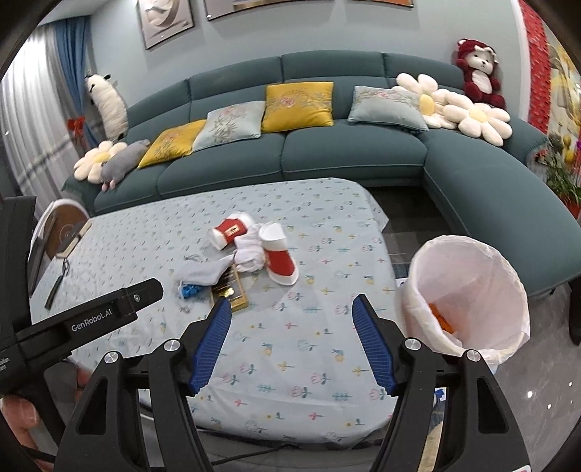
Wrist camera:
Of the bin located at (472, 290) and the spot at (319, 177), the shallower in depth is the bin located at (472, 290).
The camera's distance to the spot at (256, 239) comes out to 0.42 m.
The spot at (411, 100) sits 0.96 m from the camera.
The spot at (332, 237) lies at roughly 0.43 m from the camera.
Comparing the spot at (339, 261) with the spot at (133, 156), the nearer to the camera is the spot at (339, 261).
The distance from the camera to the spot at (363, 177) is 0.98 m.
The distance separating the spot at (133, 156) and the bin located at (472, 290) is roughly 1.81 m.
